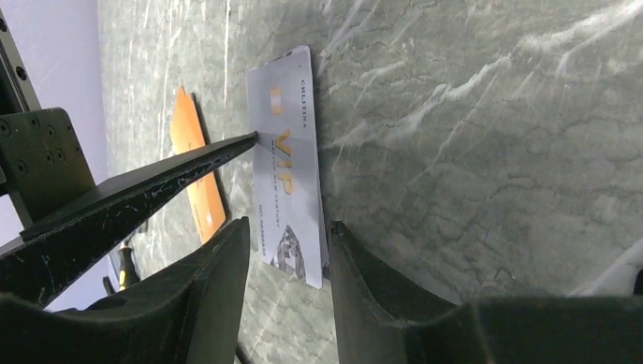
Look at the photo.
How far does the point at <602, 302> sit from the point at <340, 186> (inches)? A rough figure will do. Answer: 5
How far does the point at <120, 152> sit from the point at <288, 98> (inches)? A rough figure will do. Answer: 19
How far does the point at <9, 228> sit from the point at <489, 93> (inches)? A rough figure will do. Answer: 31
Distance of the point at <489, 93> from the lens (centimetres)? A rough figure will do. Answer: 10
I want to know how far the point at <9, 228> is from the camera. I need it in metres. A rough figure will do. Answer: 0.66
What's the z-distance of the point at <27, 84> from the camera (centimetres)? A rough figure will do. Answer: 16
